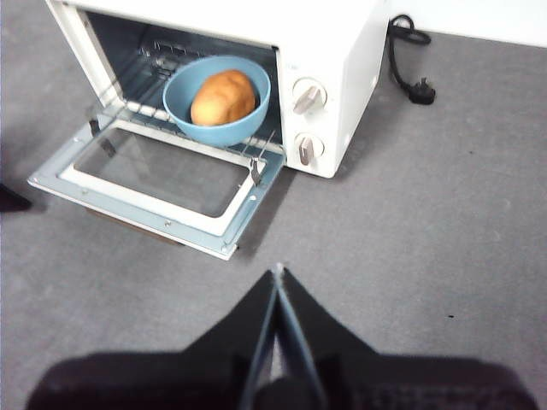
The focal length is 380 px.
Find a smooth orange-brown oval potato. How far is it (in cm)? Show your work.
Pixel: (225, 98)
Edge pixels: (190, 107), (252, 89)
Size in pixels = sqrt((252 - 190)**2 + (107 - 89)**2) = 65 px
Physical size ~ 7.0 cm
Depth = focal length * physical size / size in pixels = 380 * 7.0 / 65 = 40.9 cm
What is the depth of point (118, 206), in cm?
45.8
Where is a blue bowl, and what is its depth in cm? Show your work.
Pixel: (183, 85)
Edge pixels: (163, 90), (267, 108)
Size in pixels = sqrt((267 - 163)**2 + (108 - 90)**2) = 106 px
Physical size ~ 12.1 cm
Depth = focal length * physical size / size in pixels = 380 * 12.1 / 106 = 43.4 cm
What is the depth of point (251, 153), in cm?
51.4
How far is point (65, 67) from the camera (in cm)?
69.5
